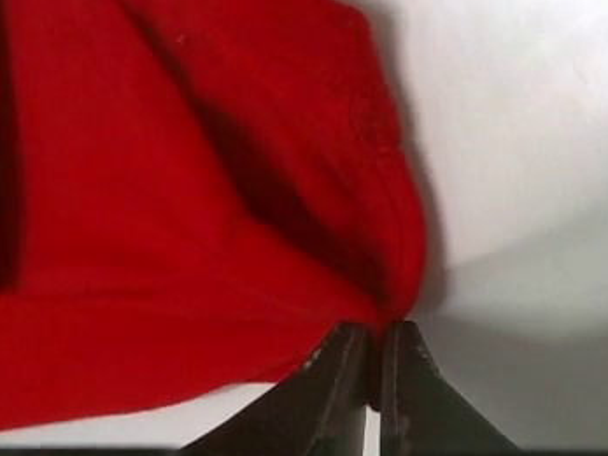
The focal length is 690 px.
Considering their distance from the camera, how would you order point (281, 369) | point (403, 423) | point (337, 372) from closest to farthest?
point (403, 423) → point (337, 372) → point (281, 369)

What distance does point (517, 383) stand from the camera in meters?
0.141

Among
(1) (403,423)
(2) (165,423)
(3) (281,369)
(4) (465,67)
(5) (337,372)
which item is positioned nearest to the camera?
(1) (403,423)

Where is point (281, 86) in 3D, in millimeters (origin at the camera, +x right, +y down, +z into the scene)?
(-4, -30, 152)

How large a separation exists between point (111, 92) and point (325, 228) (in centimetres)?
7.0

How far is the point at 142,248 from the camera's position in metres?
0.188

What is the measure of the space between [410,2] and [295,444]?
89mm

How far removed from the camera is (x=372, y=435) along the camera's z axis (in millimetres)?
169

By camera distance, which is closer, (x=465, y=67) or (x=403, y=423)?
(x=403, y=423)

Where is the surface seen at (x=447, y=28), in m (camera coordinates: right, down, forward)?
(0.027, -0.038, 0.129)

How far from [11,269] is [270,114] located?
113 millimetres

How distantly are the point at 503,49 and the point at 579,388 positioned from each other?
0.225 feet

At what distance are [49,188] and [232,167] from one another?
6.9 cm

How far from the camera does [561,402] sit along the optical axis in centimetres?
13.6

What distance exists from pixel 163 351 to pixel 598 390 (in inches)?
4.59

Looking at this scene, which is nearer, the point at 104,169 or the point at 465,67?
the point at 465,67

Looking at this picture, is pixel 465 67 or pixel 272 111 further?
pixel 272 111

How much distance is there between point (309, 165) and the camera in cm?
15.4

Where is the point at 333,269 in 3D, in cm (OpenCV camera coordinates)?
(0.7, 0.9, 15.5)

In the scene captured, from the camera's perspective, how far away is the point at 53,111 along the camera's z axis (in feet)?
0.659

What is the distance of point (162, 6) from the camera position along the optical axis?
0.552 feet

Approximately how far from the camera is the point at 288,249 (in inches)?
6.20

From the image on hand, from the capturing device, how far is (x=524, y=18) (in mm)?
118
